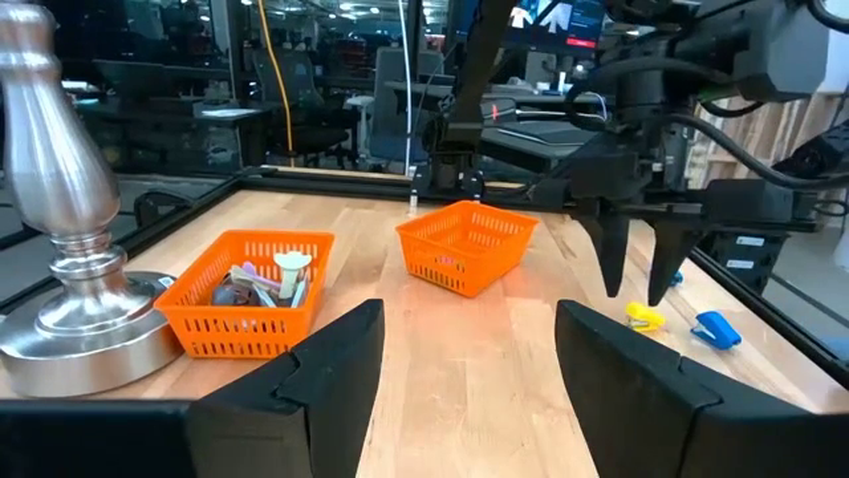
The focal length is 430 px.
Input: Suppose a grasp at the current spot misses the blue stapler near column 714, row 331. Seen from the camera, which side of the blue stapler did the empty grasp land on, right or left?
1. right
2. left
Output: 2
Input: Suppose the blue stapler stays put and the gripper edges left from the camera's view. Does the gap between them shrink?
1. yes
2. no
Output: 2
